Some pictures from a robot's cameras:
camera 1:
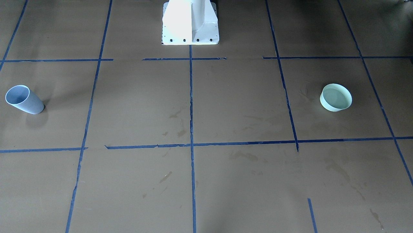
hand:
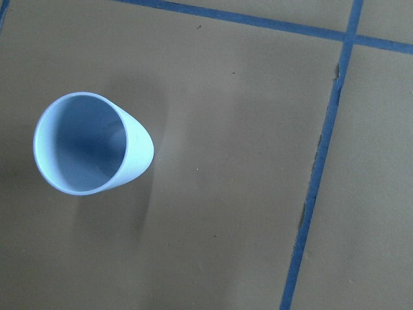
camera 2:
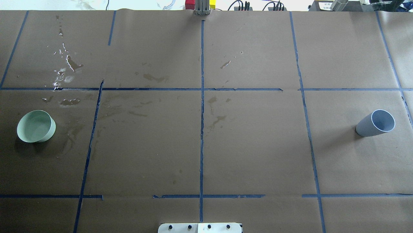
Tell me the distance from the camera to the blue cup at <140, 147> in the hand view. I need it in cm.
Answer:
around 26.5 centimetres
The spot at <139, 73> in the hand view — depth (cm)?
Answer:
around 33.6 centimetres
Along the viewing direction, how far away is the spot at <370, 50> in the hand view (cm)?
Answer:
around 30.8 centimetres
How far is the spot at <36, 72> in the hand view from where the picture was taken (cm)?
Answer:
around 35.1 centimetres
